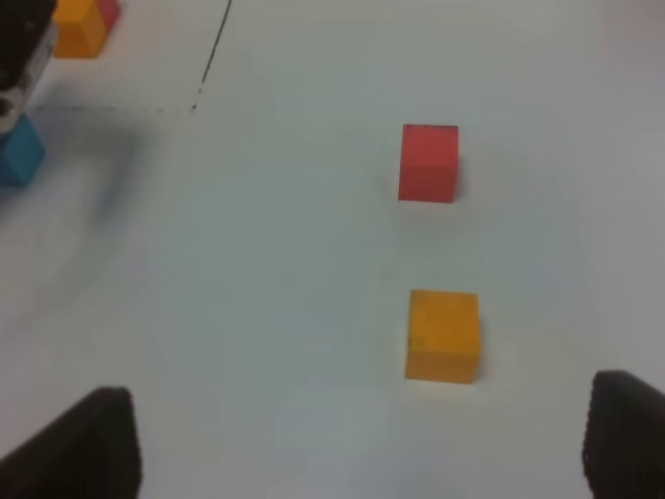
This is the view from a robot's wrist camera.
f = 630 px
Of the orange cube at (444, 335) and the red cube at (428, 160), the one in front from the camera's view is the orange cube.
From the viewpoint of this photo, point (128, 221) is 17.9 in away.
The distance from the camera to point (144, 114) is 20.9 in.
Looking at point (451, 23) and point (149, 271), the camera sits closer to point (149, 271).
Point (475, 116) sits 20.7 in from the camera.
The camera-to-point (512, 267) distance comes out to 16.9 in.
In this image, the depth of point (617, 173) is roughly 19.1 in.
